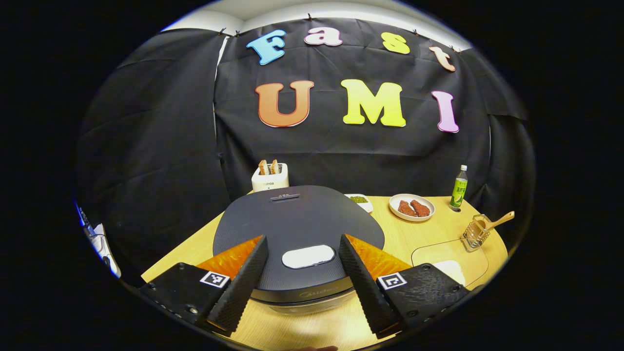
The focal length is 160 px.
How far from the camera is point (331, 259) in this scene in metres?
0.124

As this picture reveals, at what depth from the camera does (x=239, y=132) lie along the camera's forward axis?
30.01 inches

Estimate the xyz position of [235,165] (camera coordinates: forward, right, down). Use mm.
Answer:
(853, -455, -81)

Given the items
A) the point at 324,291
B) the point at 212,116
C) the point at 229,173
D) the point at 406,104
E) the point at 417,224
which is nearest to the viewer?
the point at 324,291

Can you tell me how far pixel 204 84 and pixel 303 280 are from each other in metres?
1.057

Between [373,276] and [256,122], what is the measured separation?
2.824ft

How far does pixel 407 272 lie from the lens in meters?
0.061

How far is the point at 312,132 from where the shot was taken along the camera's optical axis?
0.763 metres

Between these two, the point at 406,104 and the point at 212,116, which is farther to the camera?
the point at 212,116

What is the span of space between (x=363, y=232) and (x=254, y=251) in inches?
4.70

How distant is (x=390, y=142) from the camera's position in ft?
2.399

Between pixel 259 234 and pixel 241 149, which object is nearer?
pixel 259 234

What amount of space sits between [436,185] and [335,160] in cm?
66.9

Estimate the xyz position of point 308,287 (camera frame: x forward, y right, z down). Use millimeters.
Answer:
(94, -3, 99)

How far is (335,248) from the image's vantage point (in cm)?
13.9

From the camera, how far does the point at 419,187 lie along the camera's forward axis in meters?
0.767

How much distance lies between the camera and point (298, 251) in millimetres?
135

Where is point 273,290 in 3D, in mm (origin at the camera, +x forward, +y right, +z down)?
(89, -30, 100)

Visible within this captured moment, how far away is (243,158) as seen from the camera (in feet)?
2.750

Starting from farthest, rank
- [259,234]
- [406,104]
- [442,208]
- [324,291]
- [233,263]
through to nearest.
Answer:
[406,104], [442,208], [259,234], [324,291], [233,263]

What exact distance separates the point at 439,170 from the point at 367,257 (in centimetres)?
95.0

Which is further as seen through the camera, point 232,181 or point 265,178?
point 232,181

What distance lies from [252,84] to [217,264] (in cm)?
94.6
